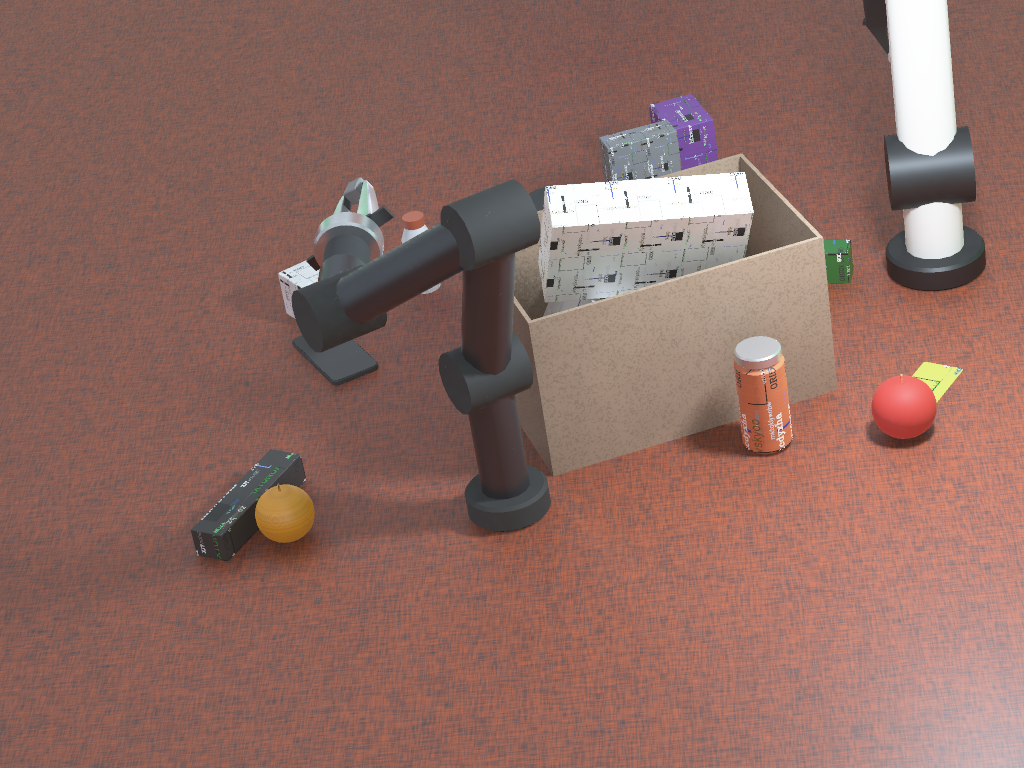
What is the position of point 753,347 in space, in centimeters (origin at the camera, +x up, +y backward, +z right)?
(4.4, -321.1, 29.0)

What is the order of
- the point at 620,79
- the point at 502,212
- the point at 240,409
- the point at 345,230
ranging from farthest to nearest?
1. the point at 620,79
2. the point at 240,409
3. the point at 345,230
4. the point at 502,212

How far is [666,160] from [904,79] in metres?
0.377

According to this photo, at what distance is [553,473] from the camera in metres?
3.286

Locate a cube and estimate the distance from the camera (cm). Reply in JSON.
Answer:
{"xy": [354, 191], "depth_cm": 327.7}

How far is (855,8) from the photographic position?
4.307 meters

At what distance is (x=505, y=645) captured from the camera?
301.2 cm

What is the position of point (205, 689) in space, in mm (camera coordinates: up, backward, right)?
(-345, -3023, -346)

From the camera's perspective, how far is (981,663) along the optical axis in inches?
112.79

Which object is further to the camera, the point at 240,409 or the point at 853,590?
the point at 240,409

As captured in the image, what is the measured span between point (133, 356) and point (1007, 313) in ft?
3.887

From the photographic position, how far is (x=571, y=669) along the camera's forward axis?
116.46 inches

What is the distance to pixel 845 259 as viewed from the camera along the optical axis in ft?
11.676

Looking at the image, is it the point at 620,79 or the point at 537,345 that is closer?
the point at 537,345

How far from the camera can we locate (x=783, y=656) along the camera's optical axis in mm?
2924

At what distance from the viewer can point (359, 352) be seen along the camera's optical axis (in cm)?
359.3

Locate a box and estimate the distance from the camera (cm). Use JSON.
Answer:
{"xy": [639, 232], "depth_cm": 319.9}

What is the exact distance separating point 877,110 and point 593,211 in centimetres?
94.6

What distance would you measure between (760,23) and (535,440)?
4.043 ft
